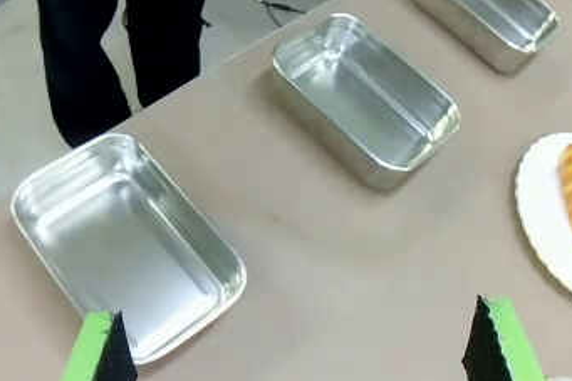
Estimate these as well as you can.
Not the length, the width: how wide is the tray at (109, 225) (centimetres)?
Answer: 12.7 cm
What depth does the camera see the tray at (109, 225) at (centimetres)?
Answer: 52.4 cm
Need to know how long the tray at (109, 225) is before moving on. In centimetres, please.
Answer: 18.3 cm
